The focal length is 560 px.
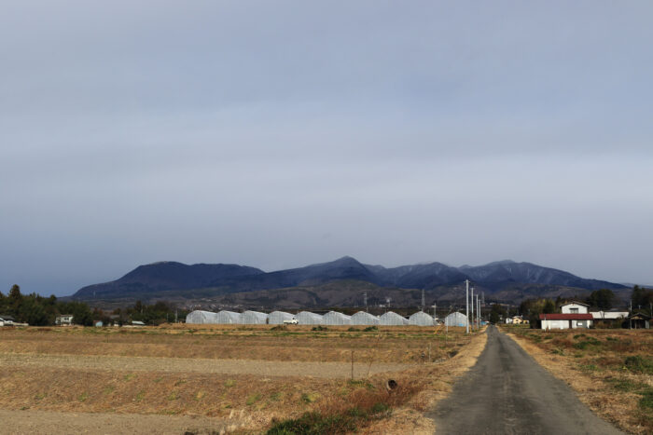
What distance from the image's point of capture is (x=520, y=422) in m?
18.9

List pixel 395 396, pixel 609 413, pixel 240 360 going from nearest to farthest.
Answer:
pixel 609 413 < pixel 395 396 < pixel 240 360

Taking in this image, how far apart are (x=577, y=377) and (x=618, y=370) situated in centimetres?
612

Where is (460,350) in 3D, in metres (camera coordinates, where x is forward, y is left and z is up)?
(62.19, -14.90, -14.85)

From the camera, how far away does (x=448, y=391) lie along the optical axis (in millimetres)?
26234

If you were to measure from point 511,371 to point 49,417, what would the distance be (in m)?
27.4

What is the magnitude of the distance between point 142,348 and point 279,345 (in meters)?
17.2

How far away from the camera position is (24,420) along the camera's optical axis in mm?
28031

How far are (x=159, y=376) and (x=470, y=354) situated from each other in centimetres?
2853

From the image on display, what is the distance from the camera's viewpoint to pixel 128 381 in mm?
35875

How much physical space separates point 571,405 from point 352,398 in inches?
359

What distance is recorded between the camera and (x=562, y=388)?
27969 millimetres

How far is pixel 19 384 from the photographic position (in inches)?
1464

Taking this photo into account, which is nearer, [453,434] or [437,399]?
[453,434]

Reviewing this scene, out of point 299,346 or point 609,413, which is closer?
point 609,413

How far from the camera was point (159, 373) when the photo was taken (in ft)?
127

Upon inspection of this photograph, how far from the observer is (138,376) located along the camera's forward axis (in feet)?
121

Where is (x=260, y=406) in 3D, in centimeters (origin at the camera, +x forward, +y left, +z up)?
(2927, 345, -992)

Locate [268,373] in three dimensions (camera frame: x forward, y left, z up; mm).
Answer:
(42312, 4416, -11870)

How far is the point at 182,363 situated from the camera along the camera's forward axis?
5216 centimetres

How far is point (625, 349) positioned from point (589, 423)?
43.0 m

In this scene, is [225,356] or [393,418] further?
[225,356]

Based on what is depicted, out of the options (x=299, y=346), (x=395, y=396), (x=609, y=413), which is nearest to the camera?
(x=609, y=413)
